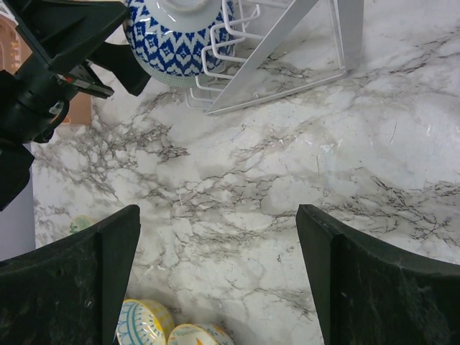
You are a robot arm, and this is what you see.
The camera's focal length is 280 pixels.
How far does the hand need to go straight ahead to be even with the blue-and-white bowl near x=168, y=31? roughly 174 millimeters
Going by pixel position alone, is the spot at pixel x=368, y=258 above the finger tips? no
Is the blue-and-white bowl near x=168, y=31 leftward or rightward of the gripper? left
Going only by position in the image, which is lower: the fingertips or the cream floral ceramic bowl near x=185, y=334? the cream floral ceramic bowl near x=185, y=334
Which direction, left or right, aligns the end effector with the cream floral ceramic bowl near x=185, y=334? left
